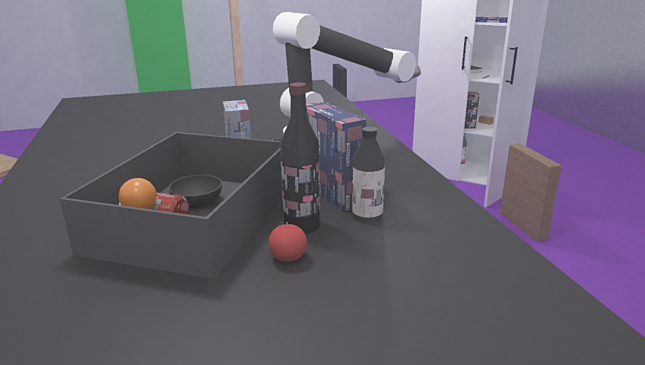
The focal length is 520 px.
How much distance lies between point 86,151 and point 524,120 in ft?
7.15

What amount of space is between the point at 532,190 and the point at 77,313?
2001 millimetres

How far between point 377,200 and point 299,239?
22.3 cm

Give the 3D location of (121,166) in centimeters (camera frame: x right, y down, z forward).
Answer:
(-42.6, -3.3, 110.1)

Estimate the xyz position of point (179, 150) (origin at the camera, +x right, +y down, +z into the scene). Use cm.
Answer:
(-36.2, -8.2, 131.3)

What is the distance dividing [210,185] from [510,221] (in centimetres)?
175.7

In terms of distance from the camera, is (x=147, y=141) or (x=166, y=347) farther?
(x=147, y=141)

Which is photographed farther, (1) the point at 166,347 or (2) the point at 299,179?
(2) the point at 299,179

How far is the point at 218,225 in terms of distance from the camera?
36.03 inches

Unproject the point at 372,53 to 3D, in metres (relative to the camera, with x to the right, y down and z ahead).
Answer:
(0.149, -0.387, 1.561)

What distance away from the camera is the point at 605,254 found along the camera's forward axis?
7.349 feet

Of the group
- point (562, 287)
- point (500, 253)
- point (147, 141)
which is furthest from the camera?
point (147, 141)

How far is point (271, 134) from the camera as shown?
1.65m

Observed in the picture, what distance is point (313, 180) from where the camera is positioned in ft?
3.37

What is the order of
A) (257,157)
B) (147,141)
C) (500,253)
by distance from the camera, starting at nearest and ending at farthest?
(500,253) < (257,157) < (147,141)

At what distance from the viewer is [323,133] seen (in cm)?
114.9

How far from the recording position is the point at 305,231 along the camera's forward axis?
1.06 m

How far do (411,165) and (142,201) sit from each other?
72.0cm

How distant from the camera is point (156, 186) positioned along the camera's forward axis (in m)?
1.23

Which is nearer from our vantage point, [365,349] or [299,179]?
[365,349]

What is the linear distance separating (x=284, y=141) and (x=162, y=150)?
0.39 m

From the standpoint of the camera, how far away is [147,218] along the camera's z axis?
909 mm

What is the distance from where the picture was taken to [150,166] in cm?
120.5
